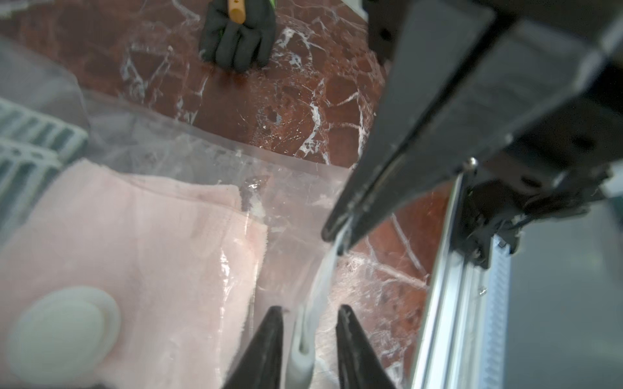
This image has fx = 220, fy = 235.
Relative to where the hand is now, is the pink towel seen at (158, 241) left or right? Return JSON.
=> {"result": "left"}
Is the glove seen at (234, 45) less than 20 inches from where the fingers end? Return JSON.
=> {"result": true}
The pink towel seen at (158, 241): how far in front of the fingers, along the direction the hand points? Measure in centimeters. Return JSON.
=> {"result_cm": 8.5}
